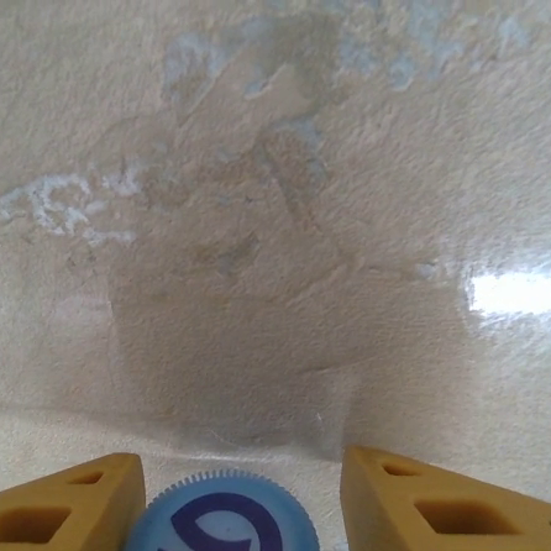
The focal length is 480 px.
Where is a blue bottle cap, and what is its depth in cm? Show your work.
Pixel: (224, 531)
Edge pixels: (132, 532), (314, 532)
Size in pixels = 314 - 132 = 182 px
Actual size ≈ 2.9 cm
Distance from the camera = focal length * actual size / size in pixels = 480 * 2.9 / 182 = 7.6 cm
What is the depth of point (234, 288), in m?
0.082
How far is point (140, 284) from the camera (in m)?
0.085
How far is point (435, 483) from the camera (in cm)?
7.4
